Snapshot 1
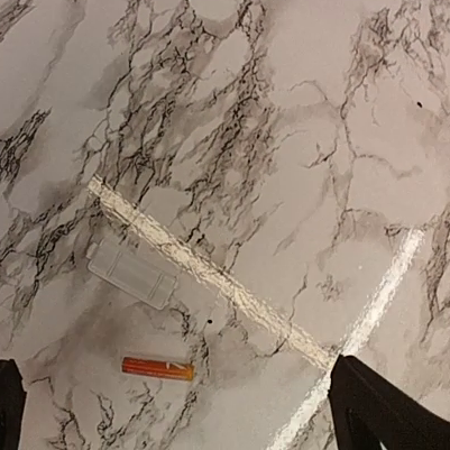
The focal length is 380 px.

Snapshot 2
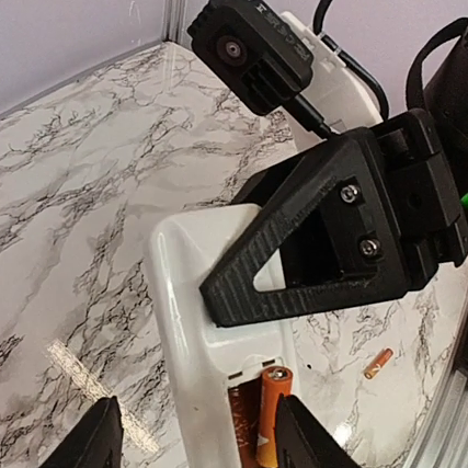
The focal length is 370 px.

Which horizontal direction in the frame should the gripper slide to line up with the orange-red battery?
right
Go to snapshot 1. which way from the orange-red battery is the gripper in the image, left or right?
right
